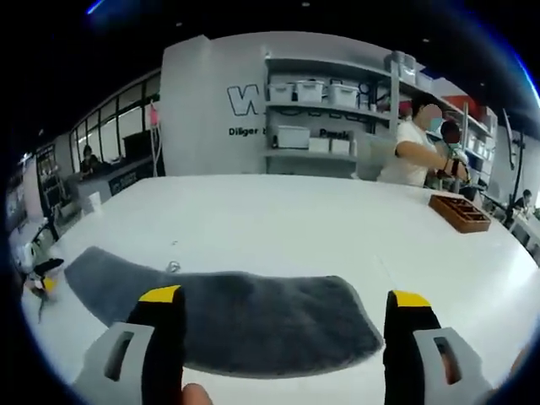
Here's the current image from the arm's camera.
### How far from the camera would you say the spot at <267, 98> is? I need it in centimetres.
201.6 centimetres.

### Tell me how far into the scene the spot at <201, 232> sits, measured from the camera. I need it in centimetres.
44.2 centimetres.

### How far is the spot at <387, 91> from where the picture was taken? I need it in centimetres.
184.3 centimetres.

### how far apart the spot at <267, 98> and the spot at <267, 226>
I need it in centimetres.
217.3 centimetres.

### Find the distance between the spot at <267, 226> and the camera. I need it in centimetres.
47.5 centimetres.

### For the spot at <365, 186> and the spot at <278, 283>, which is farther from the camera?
The spot at <365, 186>.

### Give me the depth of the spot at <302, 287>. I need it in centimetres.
28.6 centimetres.

